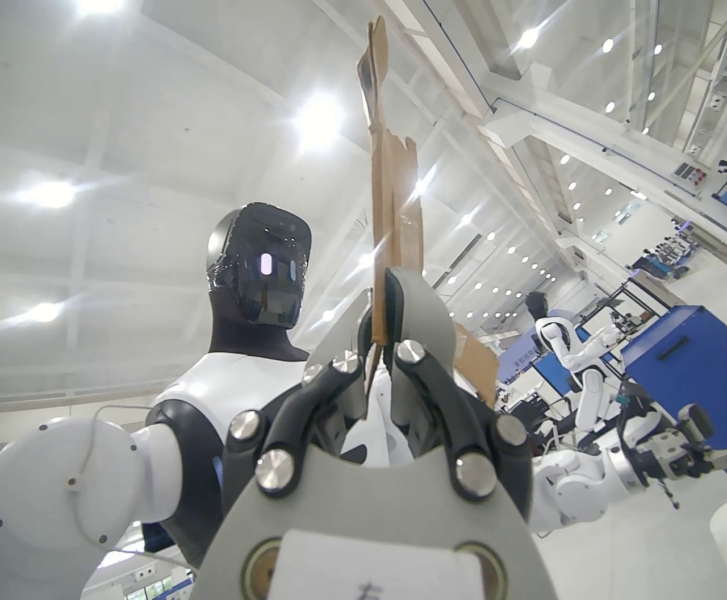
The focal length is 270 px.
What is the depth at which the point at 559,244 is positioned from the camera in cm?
753.4

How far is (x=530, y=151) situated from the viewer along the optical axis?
5525 millimetres

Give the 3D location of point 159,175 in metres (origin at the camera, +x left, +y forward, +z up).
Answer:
(2.810, 3.463, 1.483)

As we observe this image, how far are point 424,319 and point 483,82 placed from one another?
6.017m

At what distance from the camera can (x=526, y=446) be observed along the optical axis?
66mm

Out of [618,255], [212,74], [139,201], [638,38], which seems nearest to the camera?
[212,74]

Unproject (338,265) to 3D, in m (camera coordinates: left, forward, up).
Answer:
(0.648, 5.723, 0.443)

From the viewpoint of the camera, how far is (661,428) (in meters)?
0.406

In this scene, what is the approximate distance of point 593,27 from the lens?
3831mm

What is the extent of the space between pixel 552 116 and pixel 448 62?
2.018m

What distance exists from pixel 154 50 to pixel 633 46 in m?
6.943

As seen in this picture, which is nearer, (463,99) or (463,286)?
(463,99)

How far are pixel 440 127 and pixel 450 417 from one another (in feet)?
18.189

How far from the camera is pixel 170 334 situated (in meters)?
5.053

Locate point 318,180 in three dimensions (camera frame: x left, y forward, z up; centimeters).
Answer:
(85.9, 454.7, 178.2)

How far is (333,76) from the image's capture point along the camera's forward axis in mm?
3602

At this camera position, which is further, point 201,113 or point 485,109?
point 485,109

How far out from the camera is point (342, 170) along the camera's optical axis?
4.618m

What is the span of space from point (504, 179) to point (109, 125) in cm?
693.8

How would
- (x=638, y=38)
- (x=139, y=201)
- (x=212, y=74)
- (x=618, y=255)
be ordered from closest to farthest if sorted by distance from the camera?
(x=212, y=74) → (x=139, y=201) → (x=638, y=38) → (x=618, y=255)

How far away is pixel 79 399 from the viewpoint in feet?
14.885

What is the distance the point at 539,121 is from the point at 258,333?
5.765 meters

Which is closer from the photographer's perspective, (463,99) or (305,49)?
(305,49)
